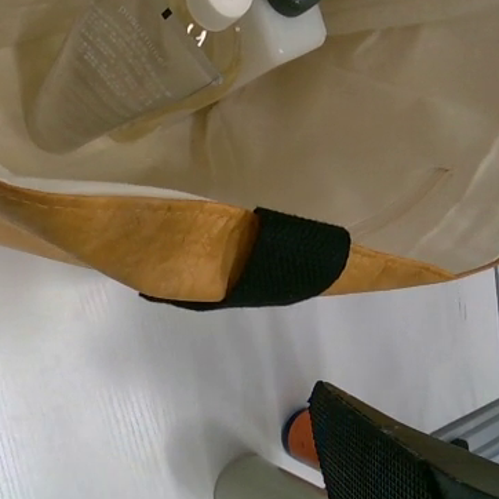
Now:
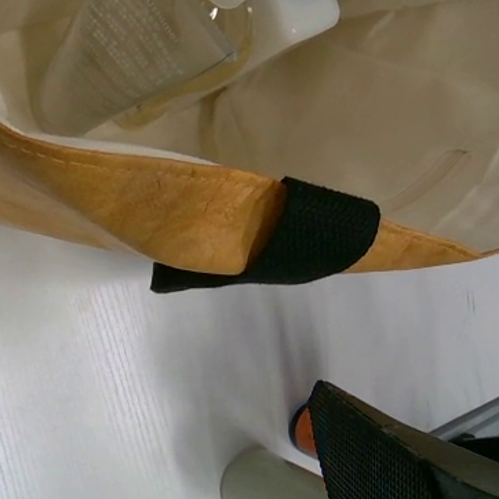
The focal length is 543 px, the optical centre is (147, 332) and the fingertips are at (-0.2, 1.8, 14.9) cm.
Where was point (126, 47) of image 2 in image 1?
[115, 69]
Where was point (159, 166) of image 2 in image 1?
[136, 204]
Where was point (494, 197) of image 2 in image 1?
[473, 217]
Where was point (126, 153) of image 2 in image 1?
[106, 194]
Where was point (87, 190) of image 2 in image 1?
[71, 231]
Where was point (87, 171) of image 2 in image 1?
[70, 214]
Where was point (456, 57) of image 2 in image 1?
[440, 76]
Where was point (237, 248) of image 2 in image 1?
[216, 276]
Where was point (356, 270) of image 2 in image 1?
[334, 293]
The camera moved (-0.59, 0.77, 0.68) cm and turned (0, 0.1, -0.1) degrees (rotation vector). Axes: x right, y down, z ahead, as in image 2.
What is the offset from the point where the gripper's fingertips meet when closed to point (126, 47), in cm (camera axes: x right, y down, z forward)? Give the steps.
Match in image 1: (115, 69)
Lens distortion: small
With the camera's turn undone = (115, 69) rotated by (0, -0.1, 0.1) degrees = (115, 69)
Shift in y = 69 - 47 = 22 px
Pixels from centre = 69 - 332 = -263 px
Depth = (focal length * move down - pixels from centre * move ahead) / shift = (543 * 0.77 - (-263) * 0.68) / 22 = (418.11 - (-178.84)) / 22 = 596.95 / 22 = 27.1 cm
Right of the camera: about -1.0 cm
Down from the camera: about -14.5 cm
Offset = (right, down, depth) - fingertips = (-1.0, -14.5, 27.1) - (-0.2, 1.8, 14.9) = (-0.8, -16.3, 12.2) cm
If I closed now, would that point be between the fingertips? no
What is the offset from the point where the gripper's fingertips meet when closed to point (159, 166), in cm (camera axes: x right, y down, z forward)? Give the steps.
Match in image 1: (136, 204)
Lens distortion: small
With the camera's turn undone = (136, 204) rotated by (0, -0.1, 0.1) degrees = (135, 204)
Shift in y = 204 - 166 = 38 px
Pixels from centre = 204 - 332 = -128 px
Depth = (focal length * move down - pixels from centre * move ahead) / shift = (543 * 0.77 - (-128) * 0.68) / 38 = (418.11 - (-87.04)) / 38 = 505.15 / 38 = 13.3 cm
Right of the camera = (x - centre x) * depth / focal length = (159 - 147) * 13.3 / 543 = 0.3 cm
Down from the camera = (y - centre y) * depth / focal length = (166 - 332) * 13.3 / 543 = -4.1 cm
Offset = (right, down, depth) - fingertips = (0.3, -4.1, 13.3) - (-0.2, 1.8, 14.9) = (0.5, -5.9, -1.6) cm
If I closed now, would that point be between the fingertips? no
